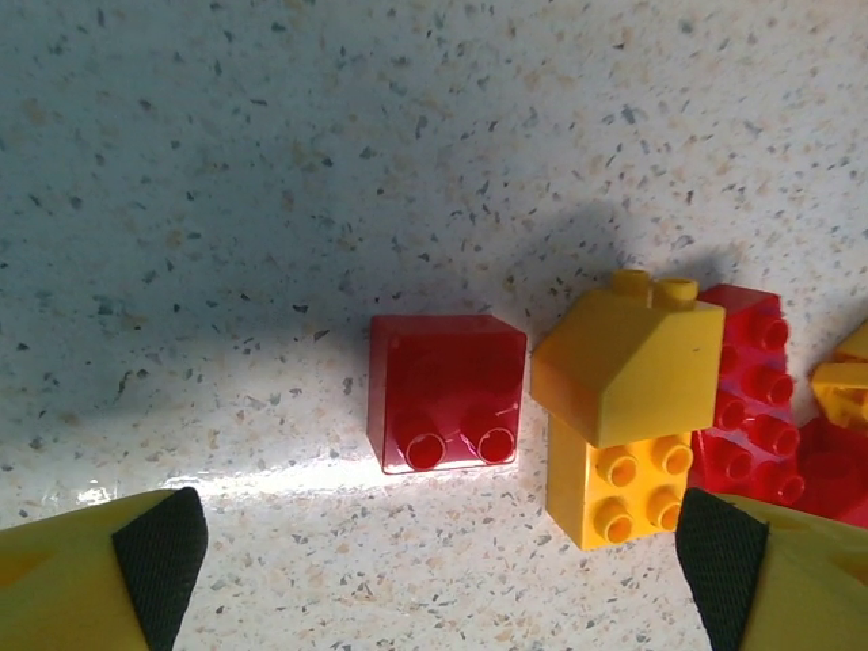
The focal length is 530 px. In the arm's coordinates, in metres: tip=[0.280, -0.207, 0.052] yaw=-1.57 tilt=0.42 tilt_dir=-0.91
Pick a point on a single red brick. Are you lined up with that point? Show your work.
Single red brick: pixel (445, 392)
Spot straight below the gripper: (411, 469)
Gap right in the picture ≈ 0.009 m
Gap up in the picture ≈ 0.015 m
Picture right, in the arm's axes = (cos(yaw), sin(yaw)) = (cos(-1.57), sin(-1.57)) = (0.001, -1.000)
Picture up, in the arm's axes = (-sin(yaw), cos(yaw)) = (1.000, 0.001)
Move = gap right * picture right + gap up * picture up = 0.009 * (0.001, -1.000) + 0.015 * (1.000, 0.001) = (0.015, -0.009) m
New position = tip + move = (0.280, -0.207) + (0.015, -0.009) = (0.295, -0.216) m
Length of the move = sqrt(0.015^2 + (-0.009)^2) = 0.017 m
Lined up (within 0.02 m)? 0.017 < 0.02, so yes
